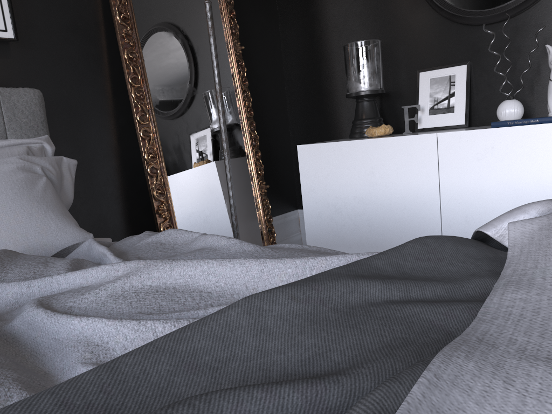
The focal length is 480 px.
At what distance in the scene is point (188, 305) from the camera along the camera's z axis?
869mm

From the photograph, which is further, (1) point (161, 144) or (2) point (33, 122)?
(1) point (161, 144)

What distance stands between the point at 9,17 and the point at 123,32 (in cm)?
57

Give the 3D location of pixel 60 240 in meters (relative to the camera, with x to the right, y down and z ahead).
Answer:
(-0.73, 0.08, 1.61)

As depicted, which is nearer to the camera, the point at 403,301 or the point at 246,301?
the point at 246,301

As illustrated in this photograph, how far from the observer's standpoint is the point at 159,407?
1.61 ft

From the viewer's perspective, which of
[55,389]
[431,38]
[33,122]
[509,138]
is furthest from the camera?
[431,38]

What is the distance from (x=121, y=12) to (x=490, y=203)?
2213 millimetres

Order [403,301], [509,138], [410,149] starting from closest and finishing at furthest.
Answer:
1. [403,301]
2. [509,138]
3. [410,149]

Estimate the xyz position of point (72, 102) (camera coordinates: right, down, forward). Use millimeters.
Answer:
(-1058, -595, 2485)

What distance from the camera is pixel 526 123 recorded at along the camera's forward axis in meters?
2.29

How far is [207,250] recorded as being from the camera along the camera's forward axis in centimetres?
122

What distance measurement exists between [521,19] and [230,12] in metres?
1.83

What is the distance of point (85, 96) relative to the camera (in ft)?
8.34

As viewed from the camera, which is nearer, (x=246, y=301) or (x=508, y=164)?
(x=246, y=301)

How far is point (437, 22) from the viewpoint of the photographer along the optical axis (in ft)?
10.0

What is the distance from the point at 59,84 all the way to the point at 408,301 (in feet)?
7.56

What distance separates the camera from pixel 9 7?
219cm

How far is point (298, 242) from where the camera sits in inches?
158

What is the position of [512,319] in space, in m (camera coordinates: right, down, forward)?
(0.29, 0.13, 0.58)

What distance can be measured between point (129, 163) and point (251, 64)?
1.32 m

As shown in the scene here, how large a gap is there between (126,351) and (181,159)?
2.26 meters

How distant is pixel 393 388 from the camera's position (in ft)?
1.33
